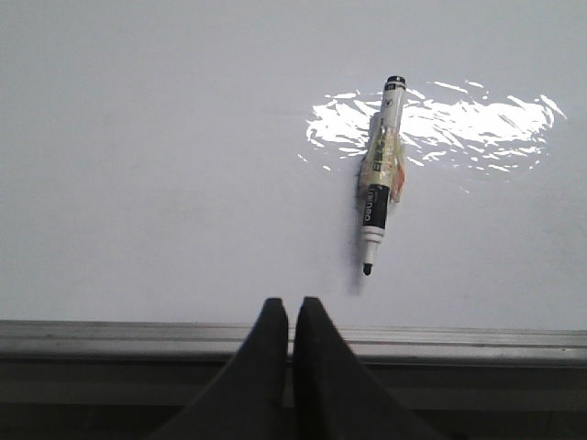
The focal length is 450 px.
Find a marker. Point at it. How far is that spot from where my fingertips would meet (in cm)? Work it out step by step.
Where the fingertips would meet: pixel (292, 330), depth ~ 11.6 cm
Marker: pixel (382, 170), depth ~ 27.8 cm
Forward = object depth - fingertip depth = 27.8 - 11.6 = 16.2 cm
Right of the fingertips ~ 5.4 cm
Down from the fingertips ~ -5.2 cm
Distance = sqrt(forward**2 + right**2 + down**2) = sqrt(16.2**2 + 5.4**2 + (-5.2)**2) = 17.9 cm
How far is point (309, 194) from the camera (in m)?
0.297
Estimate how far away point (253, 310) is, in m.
0.272
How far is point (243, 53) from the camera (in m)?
0.326
